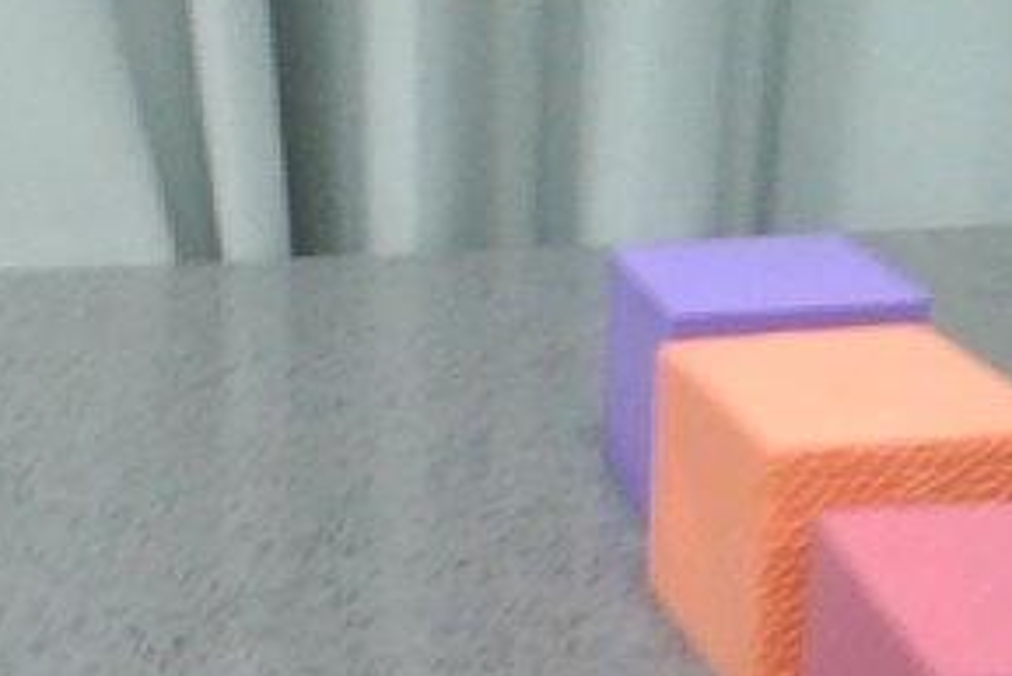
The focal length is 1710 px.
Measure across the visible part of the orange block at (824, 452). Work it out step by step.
Physical size ≈ 8.1 cm
Edges: (656, 589), (955, 346)
Size in the image = sqrt((955 - 656)^2 + (589 - 346)^2) = 385 px
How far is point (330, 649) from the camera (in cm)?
37.1
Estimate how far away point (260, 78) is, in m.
0.640
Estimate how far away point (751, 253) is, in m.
0.439
